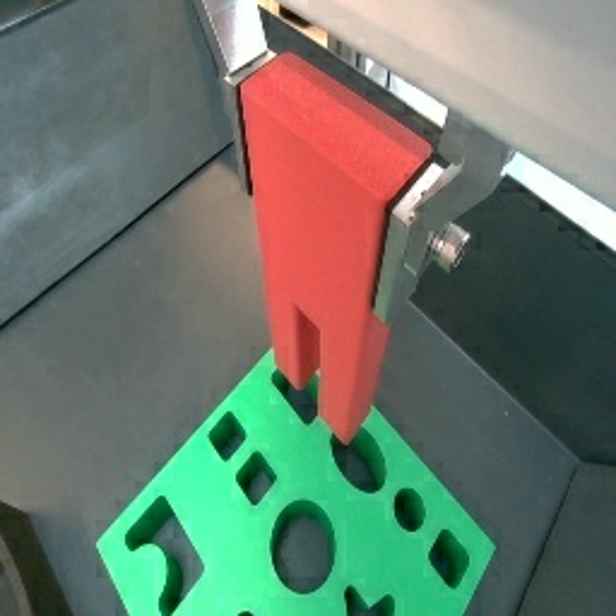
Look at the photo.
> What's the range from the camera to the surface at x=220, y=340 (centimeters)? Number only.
43.5
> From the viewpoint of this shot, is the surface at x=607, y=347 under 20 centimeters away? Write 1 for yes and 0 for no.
0
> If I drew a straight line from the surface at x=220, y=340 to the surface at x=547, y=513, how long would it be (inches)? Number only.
14.3
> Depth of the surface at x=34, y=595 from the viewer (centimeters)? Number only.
28.7
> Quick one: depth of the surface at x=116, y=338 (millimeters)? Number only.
433
